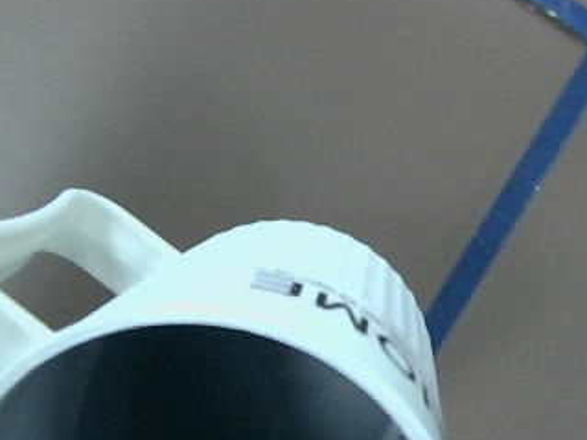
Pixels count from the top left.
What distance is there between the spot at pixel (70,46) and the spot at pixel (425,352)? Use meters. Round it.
They're about 0.14 m apart.
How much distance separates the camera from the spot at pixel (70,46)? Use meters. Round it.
Looks like 0.25 m.
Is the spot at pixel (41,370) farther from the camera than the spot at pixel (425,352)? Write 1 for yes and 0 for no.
0
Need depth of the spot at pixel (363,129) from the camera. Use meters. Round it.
The depth is 0.26 m.
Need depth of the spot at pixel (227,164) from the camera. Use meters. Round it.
0.26 m.
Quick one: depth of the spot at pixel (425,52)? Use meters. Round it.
Maybe 0.26 m.
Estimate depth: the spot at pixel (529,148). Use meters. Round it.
It's roughly 0.26 m from the lens.
